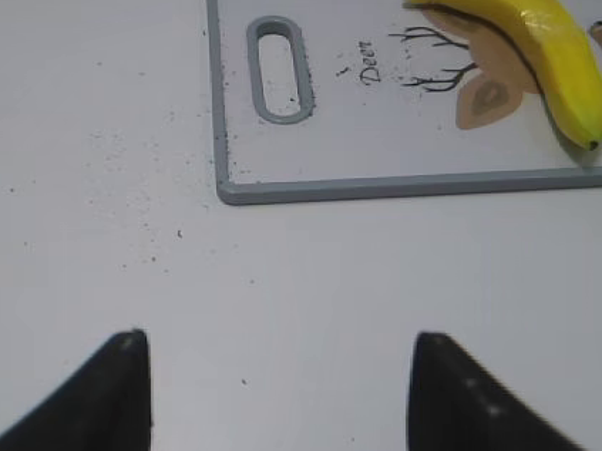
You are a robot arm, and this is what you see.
- Which is nearer to us in this shot, the point at (246,10) or the point at (587,88)?
- The closer one is the point at (587,88).
- What's the camera depth reading for the point at (175,333)?
- 0.366 meters.
- How far does the camera sit from the point at (545,289)?
- The point at (545,289) sits about 0.388 meters away.
- camera to the point at (276,198) distance pls
- Roughly 0.420 meters from the viewpoint.
